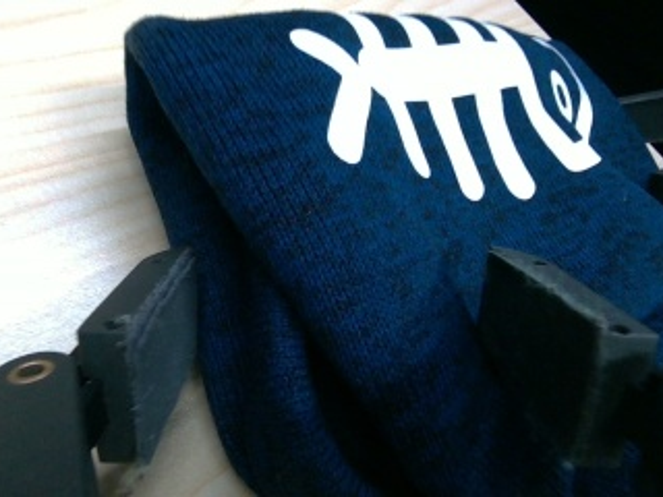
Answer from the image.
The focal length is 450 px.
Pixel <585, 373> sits 68 millimetres from the camera.
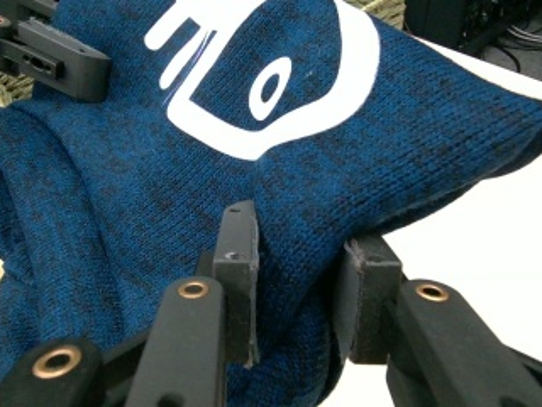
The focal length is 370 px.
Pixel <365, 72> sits 84 millimetres from the camera.
